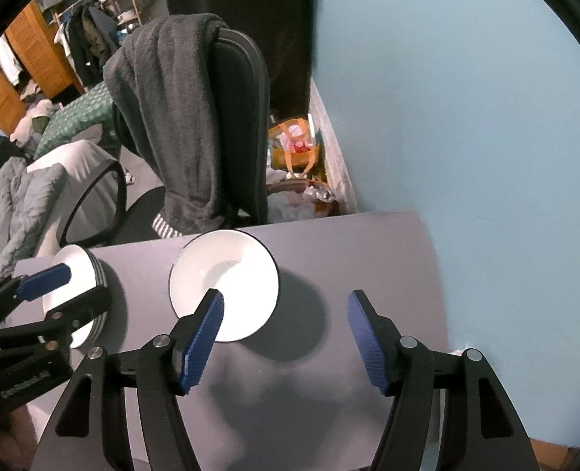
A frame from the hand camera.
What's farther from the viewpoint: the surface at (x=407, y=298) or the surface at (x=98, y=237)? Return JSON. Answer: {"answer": "surface at (x=98, y=237)"}
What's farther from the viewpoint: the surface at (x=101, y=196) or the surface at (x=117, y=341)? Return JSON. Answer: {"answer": "surface at (x=101, y=196)"}
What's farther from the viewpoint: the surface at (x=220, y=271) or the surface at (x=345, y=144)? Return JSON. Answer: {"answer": "surface at (x=345, y=144)"}
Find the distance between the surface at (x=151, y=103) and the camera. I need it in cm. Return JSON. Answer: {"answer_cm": 32.6}
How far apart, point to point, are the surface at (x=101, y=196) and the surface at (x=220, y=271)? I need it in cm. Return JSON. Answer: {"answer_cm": 113.5}
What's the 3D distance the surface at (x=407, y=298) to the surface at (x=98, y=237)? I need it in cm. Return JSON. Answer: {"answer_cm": 76.2}
